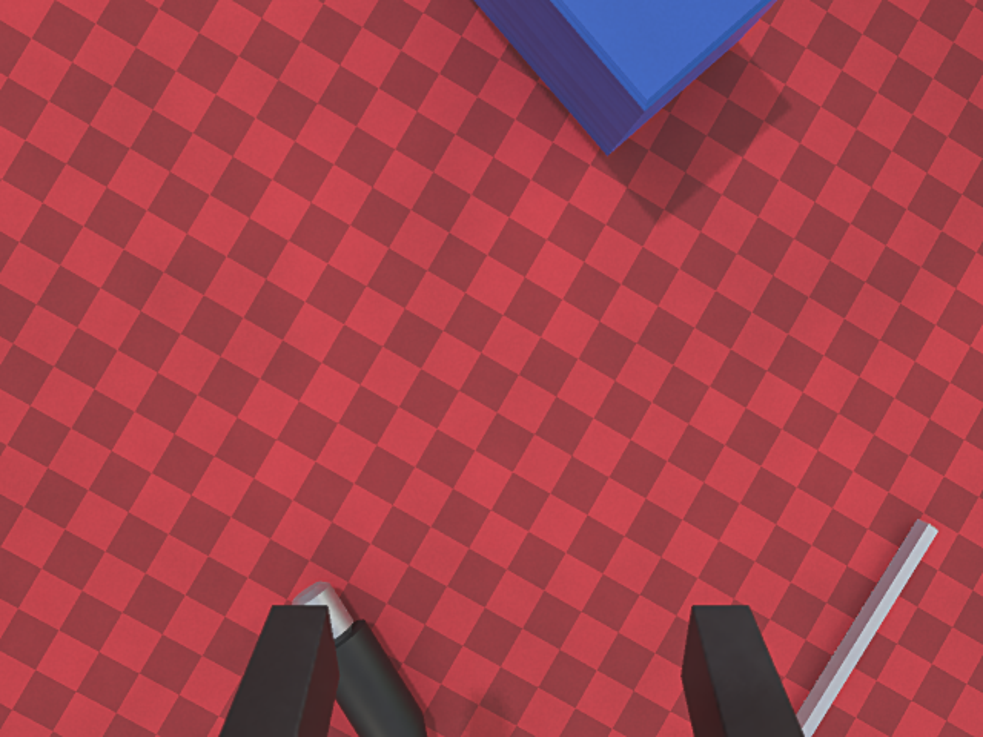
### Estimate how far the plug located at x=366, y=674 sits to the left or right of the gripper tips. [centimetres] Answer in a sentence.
Seen from the wrist camera, the plug located at x=366, y=674 is offset from the fingertips by 3.3 centimetres left.

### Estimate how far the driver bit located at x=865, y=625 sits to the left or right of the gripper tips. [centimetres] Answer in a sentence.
Seen from the wrist camera, the driver bit located at x=865, y=625 is offset from the fingertips by 9.3 centimetres right.

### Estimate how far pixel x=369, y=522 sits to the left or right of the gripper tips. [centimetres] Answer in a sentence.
Seen from the wrist camera, pixel x=369, y=522 is offset from the fingertips by 3.4 centimetres left.

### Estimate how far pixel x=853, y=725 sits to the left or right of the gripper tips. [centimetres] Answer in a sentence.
Seen from the wrist camera, pixel x=853, y=725 is offset from the fingertips by 9.2 centimetres right.

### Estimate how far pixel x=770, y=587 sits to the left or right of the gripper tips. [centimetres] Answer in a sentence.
Seen from the wrist camera, pixel x=770, y=587 is offset from the fingertips by 6.9 centimetres right.

